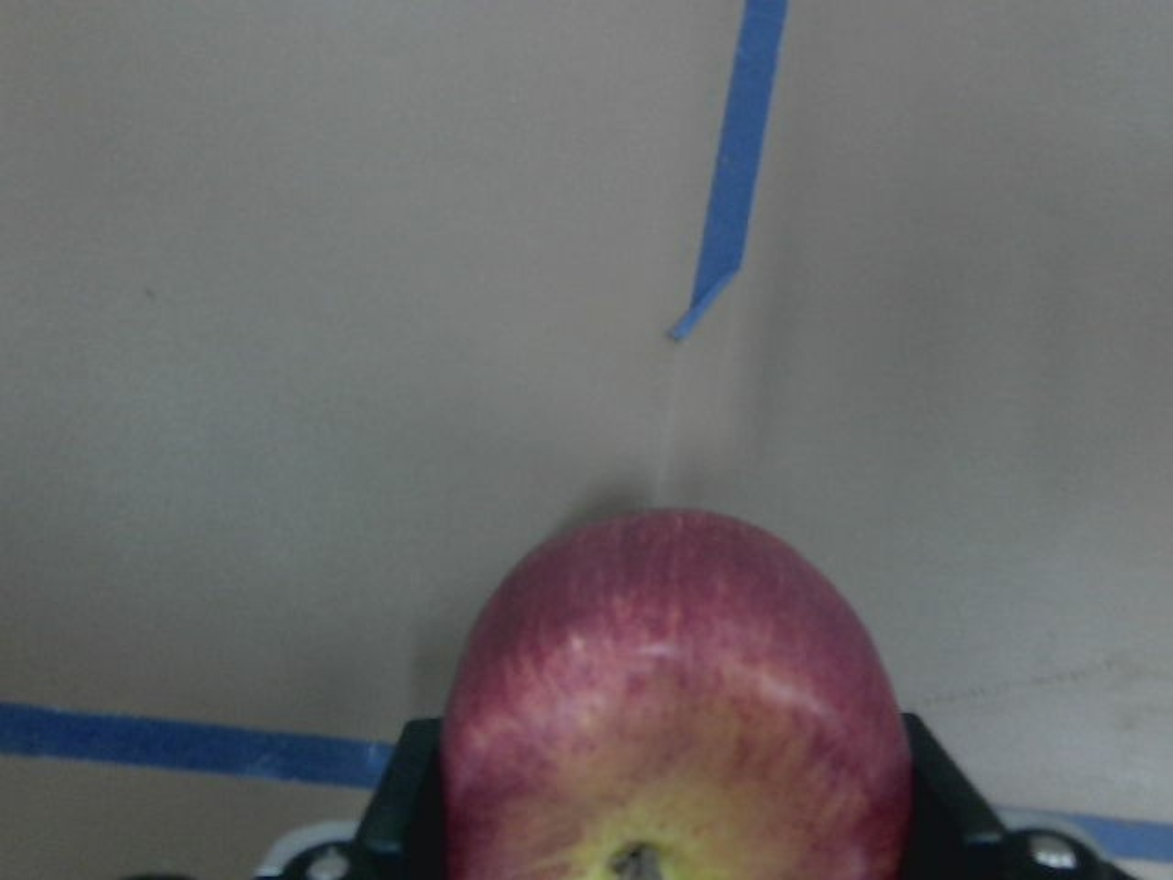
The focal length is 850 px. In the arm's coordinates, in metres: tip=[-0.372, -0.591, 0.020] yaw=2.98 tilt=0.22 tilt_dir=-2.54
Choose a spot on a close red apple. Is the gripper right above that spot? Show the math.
Close red apple: pixel (673, 714)
Where the gripper would land: (657, 748)
Gap right in the picture ≈ -0.005 m
Gap up in the picture ≈ 0.015 m
Picture right, in the arm's axes = (cos(yaw), sin(yaw)) = (cos(2.98), sin(2.98)) = (-0.987, 0.161)
Picture up, in the arm's axes = (-sin(yaw), cos(yaw)) = (-0.161, -0.987)
Move = gap right * picture right + gap up * picture up = -0.005 * (-0.987, 0.161) + 0.015 * (-0.161, -0.987) = (0.003, -0.016) m
New position = tip + move = (-0.372, -0.591) + (0.003, -0.016) = (-0.369, -0.607) m
Length of the move = sqrt(0.003^2 + (-0.016)^2) = 0.016 m
Lined up (within 0.02 m)? 0.016 < 0.02, so yes
